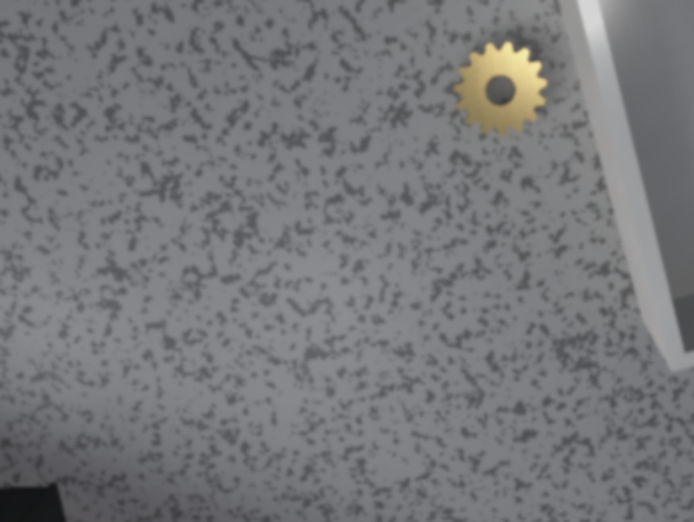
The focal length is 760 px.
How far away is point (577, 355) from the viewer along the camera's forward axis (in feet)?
1.311

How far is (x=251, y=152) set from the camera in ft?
1.269

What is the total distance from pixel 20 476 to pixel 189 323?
0.476 ft

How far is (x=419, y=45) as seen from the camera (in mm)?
358

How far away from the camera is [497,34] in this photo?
0.351m

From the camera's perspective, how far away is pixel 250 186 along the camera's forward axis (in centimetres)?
39.3

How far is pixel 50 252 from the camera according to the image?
42.0cm

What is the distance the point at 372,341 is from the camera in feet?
1.354

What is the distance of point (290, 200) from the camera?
0.392 metres

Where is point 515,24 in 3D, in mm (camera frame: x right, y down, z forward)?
(78, -111, 348)

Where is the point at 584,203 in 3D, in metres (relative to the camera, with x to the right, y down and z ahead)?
(0.120, -0.029, 0.372)

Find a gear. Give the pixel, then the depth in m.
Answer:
(515,104), 0.351 m
